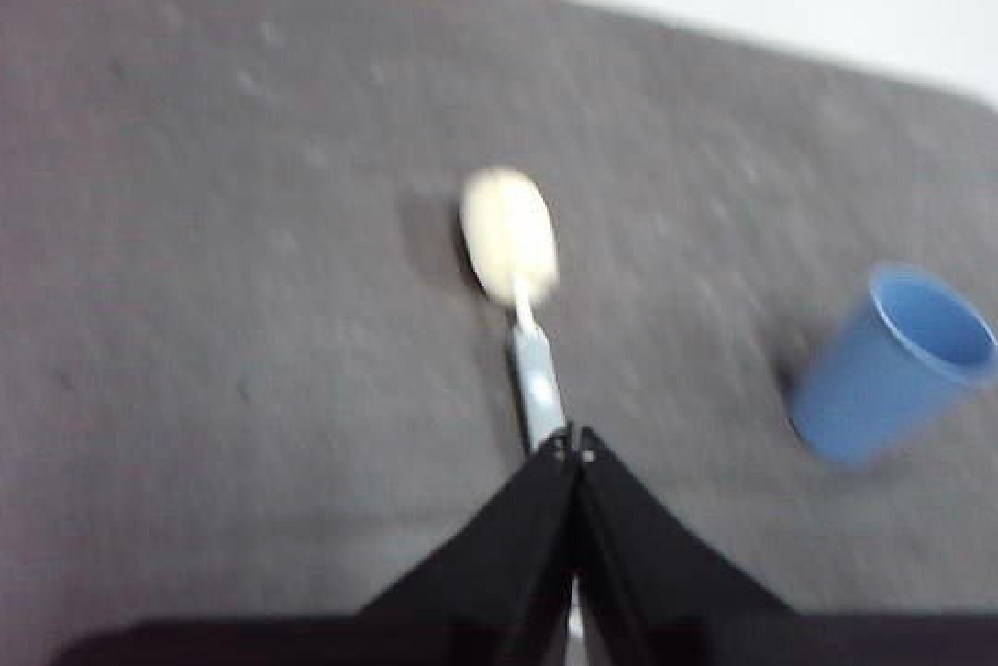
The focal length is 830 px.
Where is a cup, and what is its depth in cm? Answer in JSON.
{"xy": [912, 349], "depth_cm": 44.2}
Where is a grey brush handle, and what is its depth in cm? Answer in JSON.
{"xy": [536, 406], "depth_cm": 43.0}
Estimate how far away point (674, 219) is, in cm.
64.4
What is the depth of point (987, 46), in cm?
108.4
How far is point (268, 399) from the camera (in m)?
0.394
